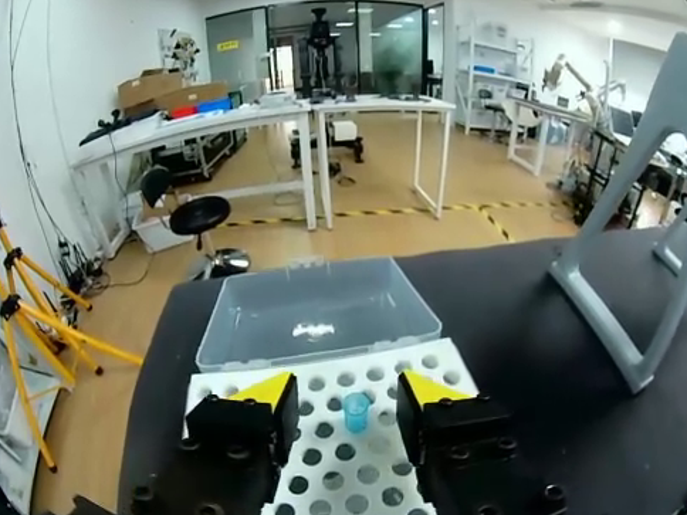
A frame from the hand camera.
Q1. When you look at this picture and think about how far things are from the camera, which would you say is nearer, point <169, 309> or the white tip rack at <345, 473>?
A1. white tip rack at <345, 473>

Q2. For this image, determine the depth of point <264, 227>. I need it in centimetres.
A2. 189.6

Q3. At what distance from the camera does point <503, 53> appear? I need it in centimetres.
A3. 334.7

Q4. camera to point <530, 345> distance pls
I need it in centimetres.
A4. 20.2

Q5. Would you say point <297, 468> lies more than 20 cm from where the camera is?
A5. Nope

Q6. At what distance from the camera does point <300, 27> appear? I need it in centimetres.
A6. 421.3

